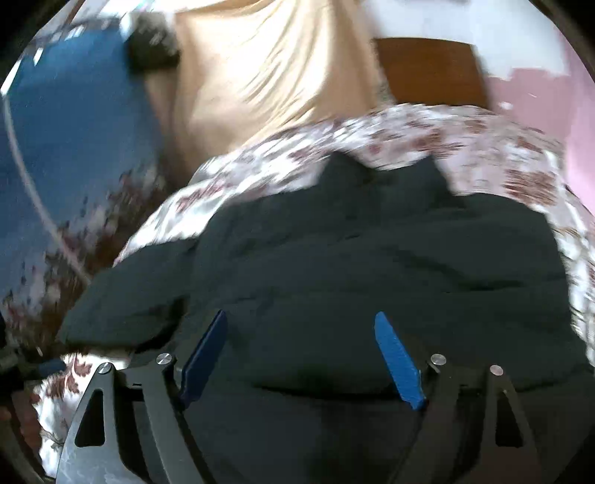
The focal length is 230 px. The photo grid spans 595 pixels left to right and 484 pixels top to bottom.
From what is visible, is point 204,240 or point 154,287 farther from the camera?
point 204,240

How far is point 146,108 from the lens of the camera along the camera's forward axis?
0.84 meters

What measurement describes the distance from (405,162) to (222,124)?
0.88 metres

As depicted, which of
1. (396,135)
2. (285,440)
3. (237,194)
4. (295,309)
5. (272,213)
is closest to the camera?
(285,440)

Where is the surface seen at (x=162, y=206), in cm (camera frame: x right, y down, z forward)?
(-34.7, -11.7, 50.0)

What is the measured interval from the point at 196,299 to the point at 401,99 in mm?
1475

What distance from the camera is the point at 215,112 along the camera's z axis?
3.037 feet

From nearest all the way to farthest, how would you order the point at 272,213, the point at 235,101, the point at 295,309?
1. the point at 295,309
2. the point at 272,213
3. the point at 235,101

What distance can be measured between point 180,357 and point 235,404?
11.0 cm

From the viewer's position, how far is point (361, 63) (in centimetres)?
97.1

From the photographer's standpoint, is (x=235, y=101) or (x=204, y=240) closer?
(x=204, y=240)

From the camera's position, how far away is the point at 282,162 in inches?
22.35

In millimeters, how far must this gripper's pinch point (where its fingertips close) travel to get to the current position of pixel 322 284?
109

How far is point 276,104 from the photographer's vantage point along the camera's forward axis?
3.027ft

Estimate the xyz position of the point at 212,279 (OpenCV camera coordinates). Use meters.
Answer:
(-0.106, 0.033, 0.266)

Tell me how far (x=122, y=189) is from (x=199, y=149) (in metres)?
0.48

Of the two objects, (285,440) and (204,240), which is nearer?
(285,440)

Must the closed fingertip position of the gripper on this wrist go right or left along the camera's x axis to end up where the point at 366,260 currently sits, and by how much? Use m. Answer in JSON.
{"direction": "right", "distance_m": 0.075}

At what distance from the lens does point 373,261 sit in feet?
0.81

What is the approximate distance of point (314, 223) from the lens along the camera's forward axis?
306 millimetres

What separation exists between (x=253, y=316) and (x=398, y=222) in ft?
0.70

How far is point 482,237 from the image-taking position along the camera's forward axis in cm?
21.5

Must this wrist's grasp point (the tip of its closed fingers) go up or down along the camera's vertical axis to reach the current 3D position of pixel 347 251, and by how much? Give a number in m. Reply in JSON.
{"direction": "up", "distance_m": 0.038}

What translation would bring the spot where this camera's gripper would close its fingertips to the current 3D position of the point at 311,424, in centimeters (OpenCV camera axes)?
(0.8, 8.7, 0.1)

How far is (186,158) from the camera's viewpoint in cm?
112.3

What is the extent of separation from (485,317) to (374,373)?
0.393 ft

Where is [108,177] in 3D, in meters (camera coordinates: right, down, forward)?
(-0.782, -0.308, 0.657)
